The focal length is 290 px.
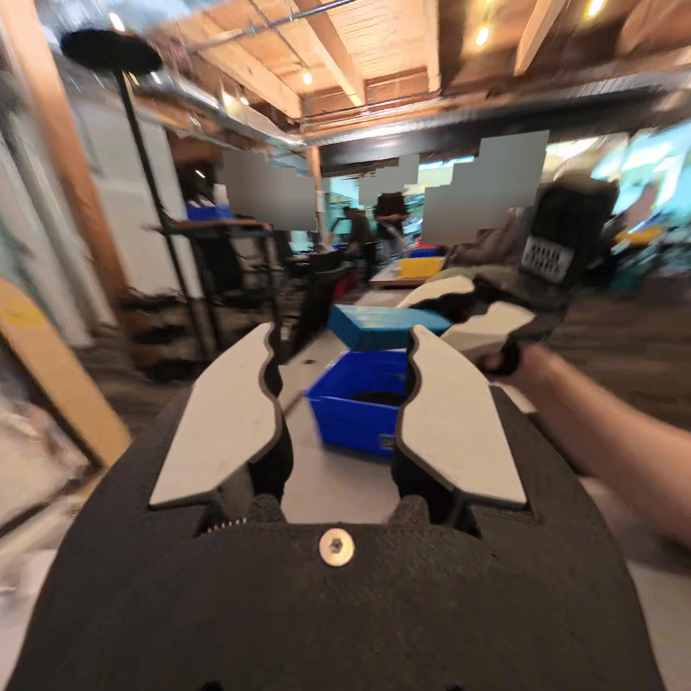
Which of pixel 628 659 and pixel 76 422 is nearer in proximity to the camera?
pixel 628 659

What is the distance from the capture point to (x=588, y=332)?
8.815 feet

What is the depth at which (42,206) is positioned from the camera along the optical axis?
11.029 ft

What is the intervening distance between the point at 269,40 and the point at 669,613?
567.6cm

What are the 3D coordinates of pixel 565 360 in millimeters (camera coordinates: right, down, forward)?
(1689, 112, 2225)

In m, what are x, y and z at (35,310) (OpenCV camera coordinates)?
(-0.301, -0.034, 0.282)

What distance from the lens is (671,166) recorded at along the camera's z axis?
14.703 ft

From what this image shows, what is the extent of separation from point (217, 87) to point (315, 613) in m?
5.83

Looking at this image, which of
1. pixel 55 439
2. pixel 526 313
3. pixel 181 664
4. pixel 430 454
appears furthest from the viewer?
pixel 55 439

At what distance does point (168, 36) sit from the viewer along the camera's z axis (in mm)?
2993

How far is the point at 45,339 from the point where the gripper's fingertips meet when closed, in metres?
0.32

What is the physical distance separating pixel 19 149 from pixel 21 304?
4.81m

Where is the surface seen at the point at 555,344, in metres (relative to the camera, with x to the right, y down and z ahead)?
(1.806, -0.005, 2.489)

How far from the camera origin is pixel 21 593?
313 mm

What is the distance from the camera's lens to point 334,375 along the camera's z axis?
576mm

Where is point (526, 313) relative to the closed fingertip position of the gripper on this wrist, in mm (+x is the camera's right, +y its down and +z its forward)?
(138, -16, 75)

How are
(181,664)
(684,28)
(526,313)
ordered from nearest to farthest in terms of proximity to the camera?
(181,664) < (526,313) < (684,28)

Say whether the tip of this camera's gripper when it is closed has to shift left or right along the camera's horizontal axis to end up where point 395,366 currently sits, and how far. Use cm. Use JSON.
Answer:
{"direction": "right", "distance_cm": 10.7}

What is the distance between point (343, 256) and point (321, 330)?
39.5 cm

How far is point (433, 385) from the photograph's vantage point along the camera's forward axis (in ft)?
0.30

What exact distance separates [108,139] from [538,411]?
599.9cm

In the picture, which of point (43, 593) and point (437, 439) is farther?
point (437, 439)

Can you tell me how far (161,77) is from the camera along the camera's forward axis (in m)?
3.19

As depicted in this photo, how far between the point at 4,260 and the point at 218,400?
447.6 centimetres

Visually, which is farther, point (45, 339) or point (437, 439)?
point (45, 339)

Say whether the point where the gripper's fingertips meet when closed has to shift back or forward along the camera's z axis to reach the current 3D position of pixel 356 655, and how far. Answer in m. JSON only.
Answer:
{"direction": "back", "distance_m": 0.105}

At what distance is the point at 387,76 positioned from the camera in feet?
16.19
